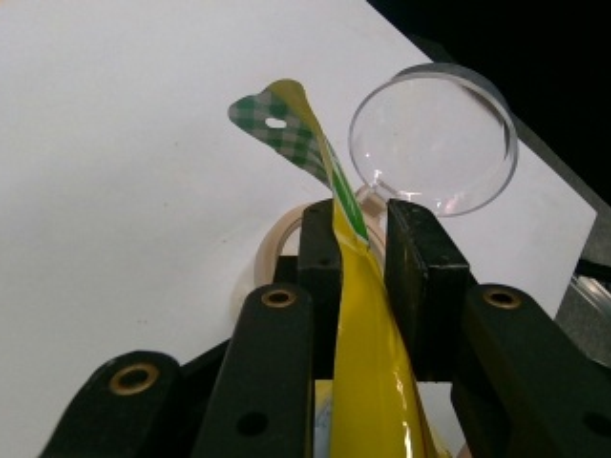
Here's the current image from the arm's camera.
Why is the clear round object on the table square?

It isn't square; it's round.

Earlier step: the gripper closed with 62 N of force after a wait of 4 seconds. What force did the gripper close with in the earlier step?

62 N

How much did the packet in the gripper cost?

Can't tell from the photo.

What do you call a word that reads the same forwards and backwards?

It is called a palindrome.

Let me know whether pixel (541, 186) is farther from the camera than 0.2 m. (Y/N)

Y

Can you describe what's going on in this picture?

A black gripper holds a shiny yellow packet with a green checked end above a white table, where a clear round object and a beige round object are lying.

